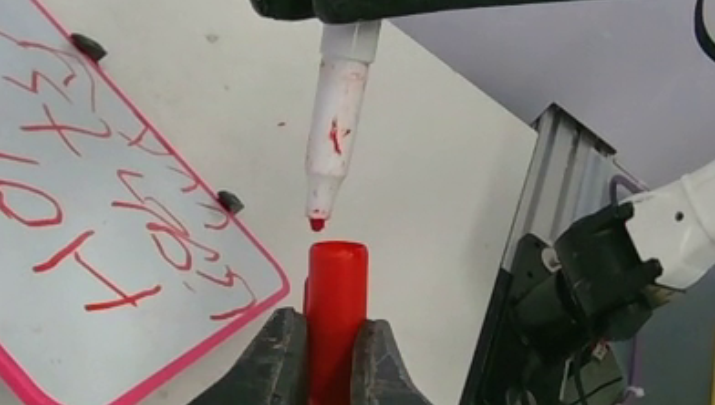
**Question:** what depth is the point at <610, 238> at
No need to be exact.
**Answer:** about 56 cm

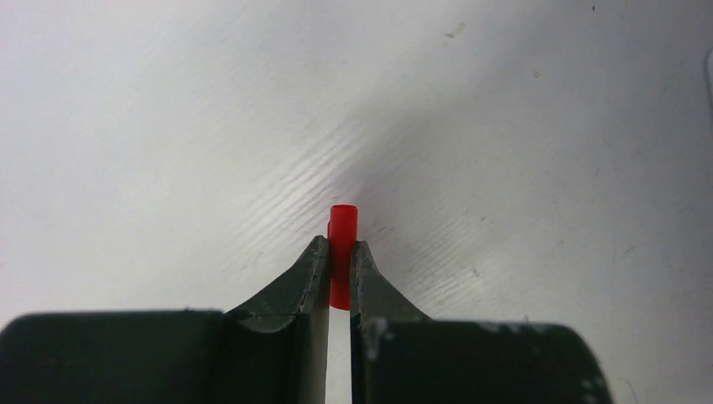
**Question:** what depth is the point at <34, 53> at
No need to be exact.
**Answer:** about 18 cm

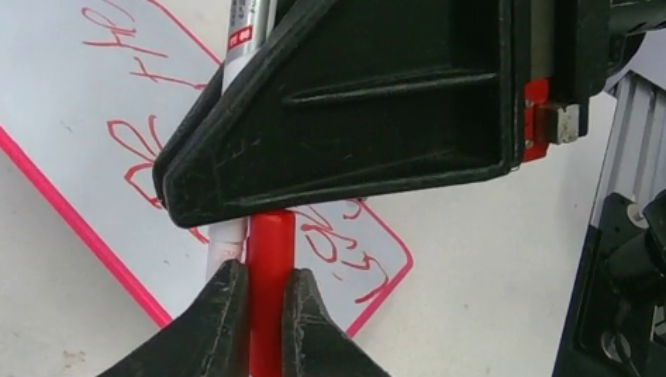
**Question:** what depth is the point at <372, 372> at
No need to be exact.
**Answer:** about 8 cm

